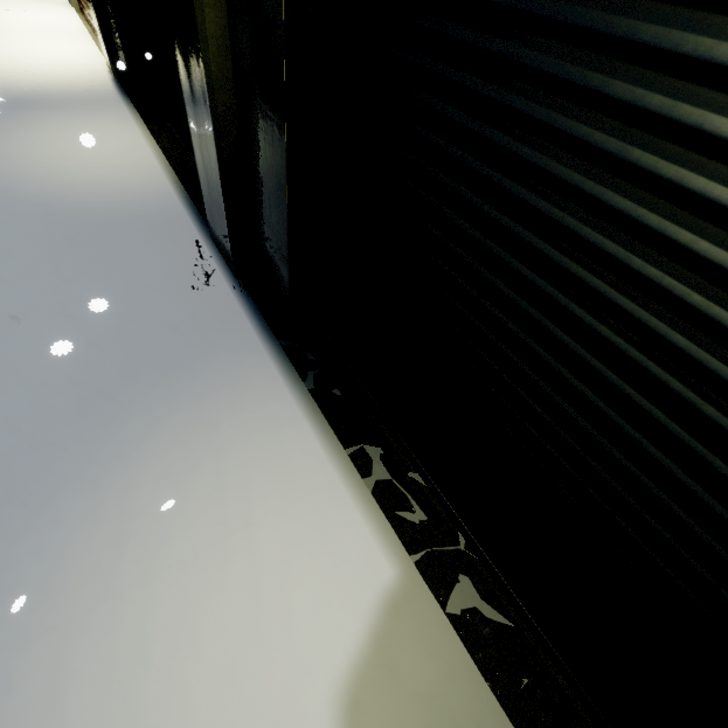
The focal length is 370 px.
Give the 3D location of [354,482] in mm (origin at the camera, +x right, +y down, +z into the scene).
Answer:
(-79, 917, 2920)

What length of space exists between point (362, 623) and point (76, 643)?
162 centimetres

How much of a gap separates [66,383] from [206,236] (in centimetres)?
249

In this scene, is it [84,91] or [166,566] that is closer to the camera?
[166,566]

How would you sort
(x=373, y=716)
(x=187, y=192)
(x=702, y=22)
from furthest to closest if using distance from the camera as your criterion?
(x=187, y=192), (x=373, y=716), (x=702, y=22)

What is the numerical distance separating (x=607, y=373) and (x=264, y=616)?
232 centimetres

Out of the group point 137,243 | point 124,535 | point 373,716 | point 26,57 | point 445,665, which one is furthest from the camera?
point 26,57

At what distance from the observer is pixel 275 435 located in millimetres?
3091

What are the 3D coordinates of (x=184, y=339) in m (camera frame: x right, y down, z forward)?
(-1.76, -0.24, 3.63)

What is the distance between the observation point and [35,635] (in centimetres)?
209

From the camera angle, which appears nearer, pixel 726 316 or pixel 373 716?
pixel 726 316

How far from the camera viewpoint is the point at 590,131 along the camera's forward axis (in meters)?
1.29

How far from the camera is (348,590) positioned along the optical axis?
2446 mm

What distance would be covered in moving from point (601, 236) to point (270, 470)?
8.37ft

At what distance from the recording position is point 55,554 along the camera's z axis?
2.35 meters

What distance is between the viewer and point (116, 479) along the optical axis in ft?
8.82

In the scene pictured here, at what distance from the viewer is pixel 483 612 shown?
2.59 meters

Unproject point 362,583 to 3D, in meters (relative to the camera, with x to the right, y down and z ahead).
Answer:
(-0.01, 1.45, 2.48)

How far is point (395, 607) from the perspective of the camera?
95.4 inches

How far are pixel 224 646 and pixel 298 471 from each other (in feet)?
3.70

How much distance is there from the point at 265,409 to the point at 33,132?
683 centimetres

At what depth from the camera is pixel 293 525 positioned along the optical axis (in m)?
2.65
